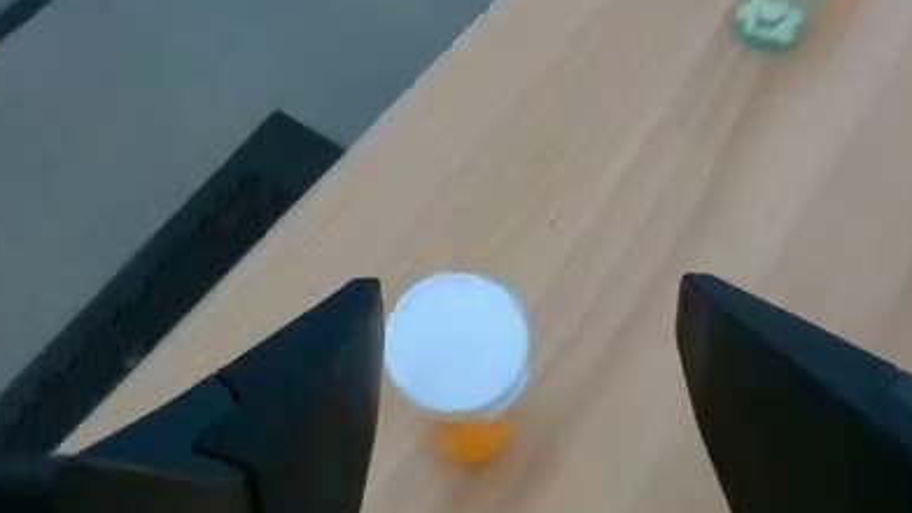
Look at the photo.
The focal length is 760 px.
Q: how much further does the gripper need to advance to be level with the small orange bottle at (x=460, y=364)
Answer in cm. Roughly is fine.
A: about 2 cm
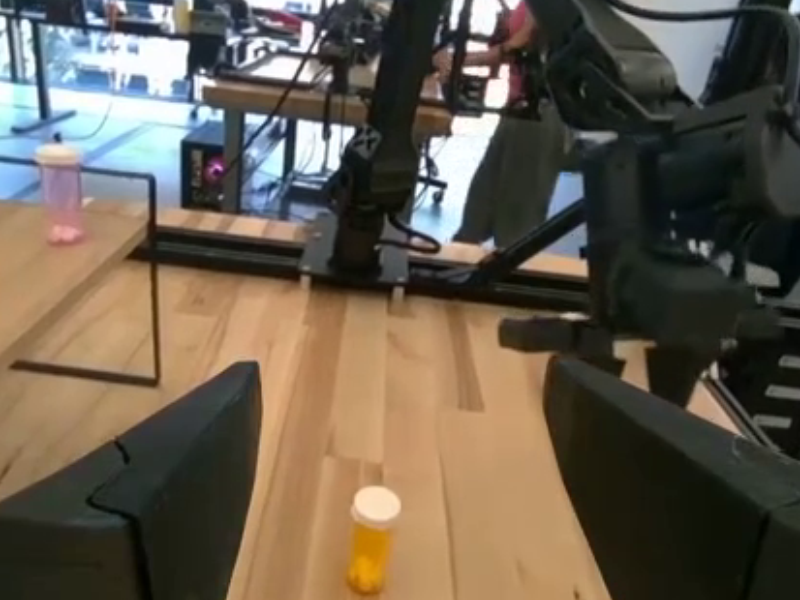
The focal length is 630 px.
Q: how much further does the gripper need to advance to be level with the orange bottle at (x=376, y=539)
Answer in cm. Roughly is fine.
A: about 18 cm
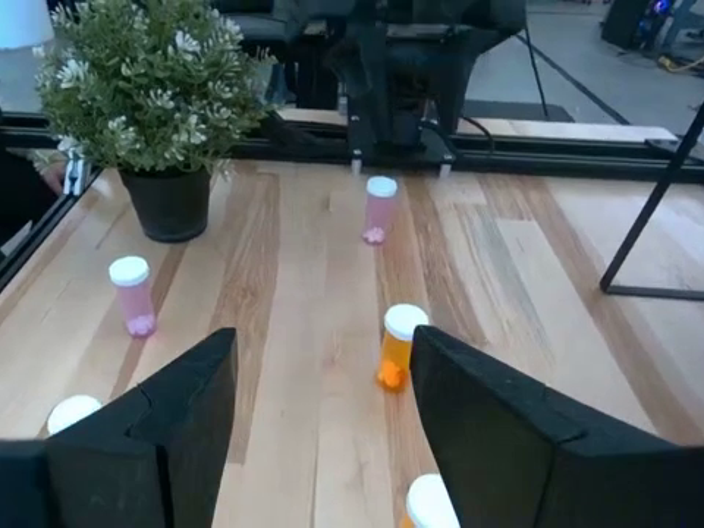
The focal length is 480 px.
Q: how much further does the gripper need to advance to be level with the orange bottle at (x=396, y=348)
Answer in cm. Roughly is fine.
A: about 17 cm
